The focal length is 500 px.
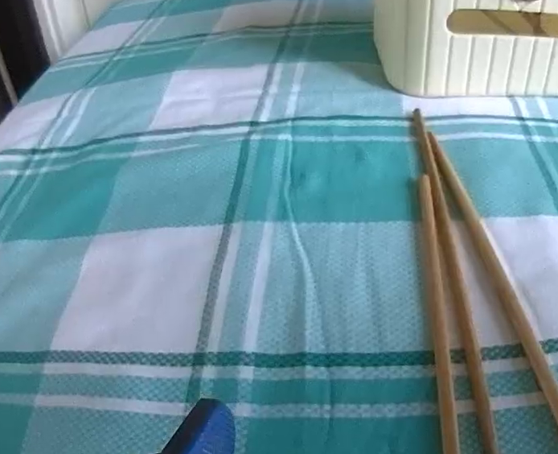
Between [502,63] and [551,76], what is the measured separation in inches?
1.63

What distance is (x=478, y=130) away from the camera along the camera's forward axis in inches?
11.40

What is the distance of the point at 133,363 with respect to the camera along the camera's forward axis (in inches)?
8.14

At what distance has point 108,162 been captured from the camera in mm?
322

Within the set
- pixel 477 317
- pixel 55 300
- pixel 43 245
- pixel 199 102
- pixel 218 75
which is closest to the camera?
pixel 477 317

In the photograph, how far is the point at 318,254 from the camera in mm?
236

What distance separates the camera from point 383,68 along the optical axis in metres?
0.356

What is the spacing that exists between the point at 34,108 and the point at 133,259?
0.254 meters

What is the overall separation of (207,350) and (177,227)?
3.19 inches

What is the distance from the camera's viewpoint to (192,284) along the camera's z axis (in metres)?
0.234

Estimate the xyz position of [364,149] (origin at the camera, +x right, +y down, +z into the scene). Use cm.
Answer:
(5.0, -4.6, 29.0)

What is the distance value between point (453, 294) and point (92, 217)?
0.677 feet

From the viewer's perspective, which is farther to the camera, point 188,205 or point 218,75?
point 218,75

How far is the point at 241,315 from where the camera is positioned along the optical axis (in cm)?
21.6

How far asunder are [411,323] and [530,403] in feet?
0.196

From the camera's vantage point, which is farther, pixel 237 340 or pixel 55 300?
pixel 55 300

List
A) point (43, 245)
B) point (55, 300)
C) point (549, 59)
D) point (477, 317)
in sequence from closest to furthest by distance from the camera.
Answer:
point (477, 317) < point (55, 300) < point (43, 245) < point (549, 59)

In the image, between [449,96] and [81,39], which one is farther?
[81,39]

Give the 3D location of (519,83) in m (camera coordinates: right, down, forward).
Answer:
(0.164, -0.106, 0.311)

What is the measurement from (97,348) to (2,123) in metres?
0.302

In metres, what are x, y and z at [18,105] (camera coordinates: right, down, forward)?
(-0.259, -0.119, 0.427)

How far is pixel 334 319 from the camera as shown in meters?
0.207

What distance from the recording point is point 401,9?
11.61 inches
